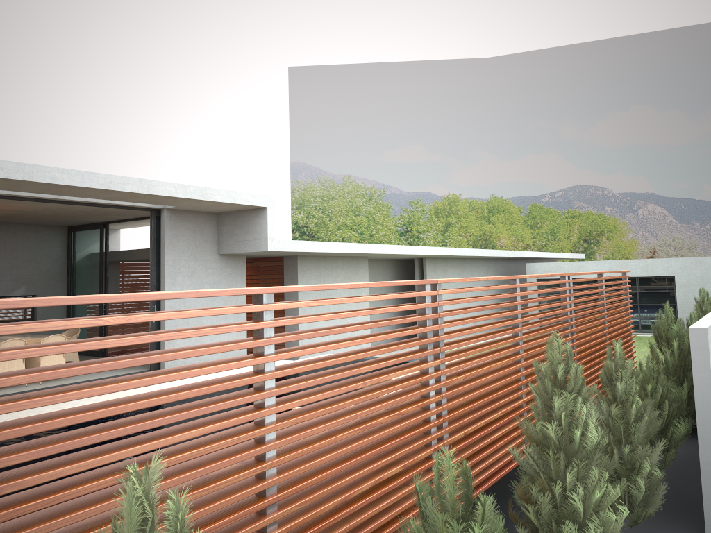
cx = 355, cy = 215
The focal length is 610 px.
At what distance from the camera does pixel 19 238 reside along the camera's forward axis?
14.8 metres

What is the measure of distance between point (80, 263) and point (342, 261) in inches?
270

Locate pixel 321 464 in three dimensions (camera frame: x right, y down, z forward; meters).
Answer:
(-0.19, 1.36, 3.34)

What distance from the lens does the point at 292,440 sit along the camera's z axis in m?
3.17

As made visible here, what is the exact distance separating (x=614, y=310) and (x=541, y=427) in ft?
18.1

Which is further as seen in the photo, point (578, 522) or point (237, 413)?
point (578, 522)

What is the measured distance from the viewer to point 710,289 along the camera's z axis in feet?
71.6

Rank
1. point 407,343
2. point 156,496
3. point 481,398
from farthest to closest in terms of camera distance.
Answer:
1. point 481,398
2. point 407,343
3. point 156,496

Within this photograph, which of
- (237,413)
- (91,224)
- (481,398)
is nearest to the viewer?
(237,413)

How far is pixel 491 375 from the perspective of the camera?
5380mm

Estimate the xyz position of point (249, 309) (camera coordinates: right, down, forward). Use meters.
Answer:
(-0.52, 0.46, 2.98)

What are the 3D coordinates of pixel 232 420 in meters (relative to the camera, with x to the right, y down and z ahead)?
(-0.57, 0.95, 2.84)

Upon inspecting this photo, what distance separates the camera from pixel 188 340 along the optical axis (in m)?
12.7

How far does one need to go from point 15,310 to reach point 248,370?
667cm

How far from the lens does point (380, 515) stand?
12.6 ft

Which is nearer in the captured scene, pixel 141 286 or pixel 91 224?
pixel 91 224

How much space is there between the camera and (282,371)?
3143mm

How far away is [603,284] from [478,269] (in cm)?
1644

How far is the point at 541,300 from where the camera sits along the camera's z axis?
6.61 meters

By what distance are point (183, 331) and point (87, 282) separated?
549 inches

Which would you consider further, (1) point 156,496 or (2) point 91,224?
(2) point 91,224

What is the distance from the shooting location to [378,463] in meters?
3.80

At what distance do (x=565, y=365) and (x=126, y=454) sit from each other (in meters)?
3.27
